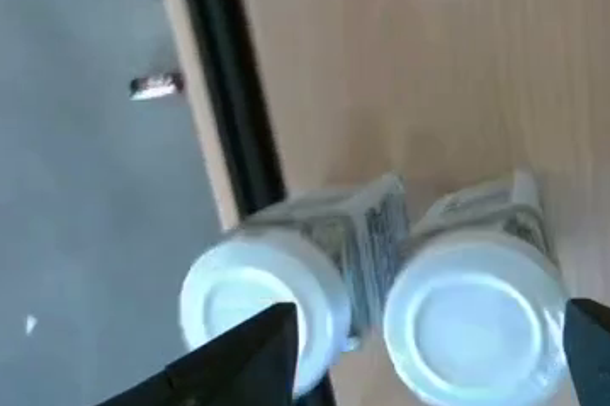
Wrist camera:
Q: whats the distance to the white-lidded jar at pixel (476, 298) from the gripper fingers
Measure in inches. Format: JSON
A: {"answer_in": 0.8}
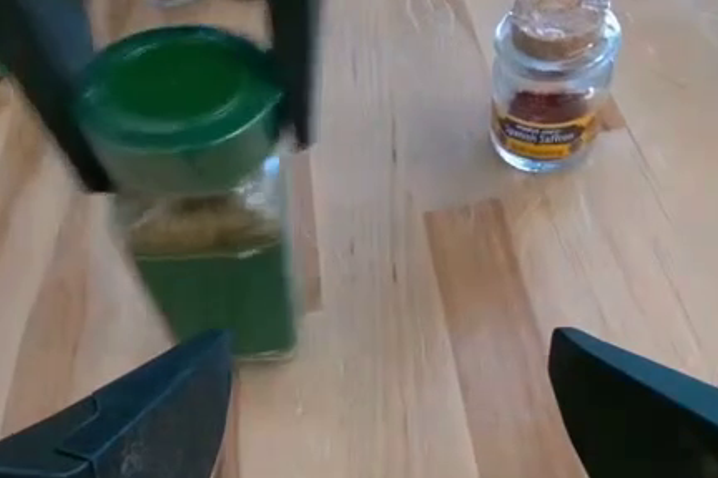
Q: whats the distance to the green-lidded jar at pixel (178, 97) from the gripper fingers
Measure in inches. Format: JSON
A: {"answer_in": 2.7}
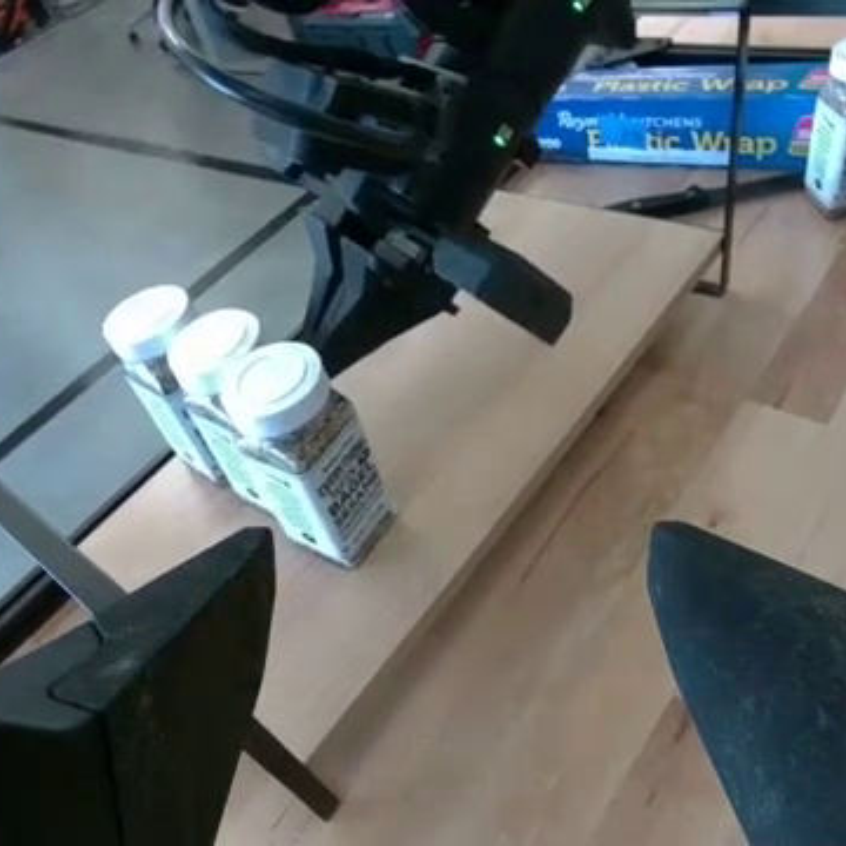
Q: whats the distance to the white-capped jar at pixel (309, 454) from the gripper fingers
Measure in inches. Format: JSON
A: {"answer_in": 8.0}
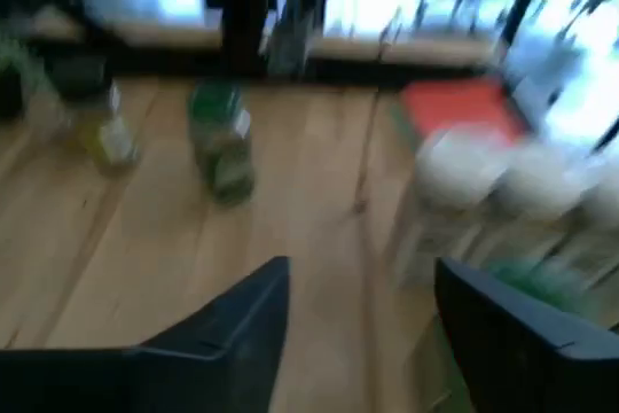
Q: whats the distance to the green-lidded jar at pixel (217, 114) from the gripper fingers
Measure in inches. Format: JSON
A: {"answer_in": 8.8}
